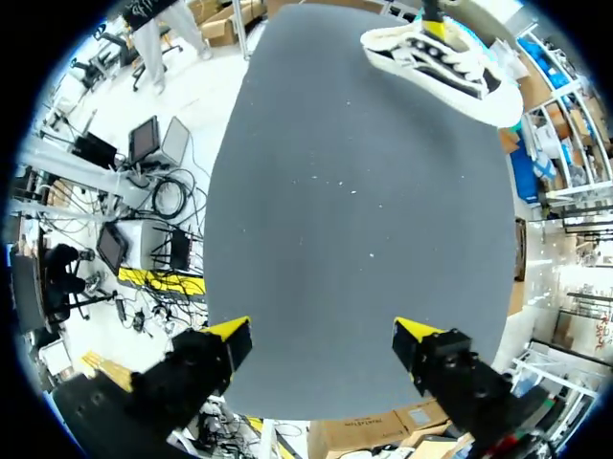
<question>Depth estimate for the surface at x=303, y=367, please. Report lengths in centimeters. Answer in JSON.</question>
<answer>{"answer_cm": 27.5}</answer>
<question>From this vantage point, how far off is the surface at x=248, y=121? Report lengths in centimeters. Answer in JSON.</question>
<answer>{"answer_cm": 27.2}</answer>
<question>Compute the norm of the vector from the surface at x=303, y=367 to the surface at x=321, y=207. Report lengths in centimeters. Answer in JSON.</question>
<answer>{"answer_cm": 24.9}</answer>
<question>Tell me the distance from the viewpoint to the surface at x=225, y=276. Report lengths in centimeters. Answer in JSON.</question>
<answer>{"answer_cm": 26.6}</answer>
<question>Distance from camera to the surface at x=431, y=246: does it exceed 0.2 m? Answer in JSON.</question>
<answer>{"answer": true}</answer>
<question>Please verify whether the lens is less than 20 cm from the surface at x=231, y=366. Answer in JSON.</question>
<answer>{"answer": true}</answer>
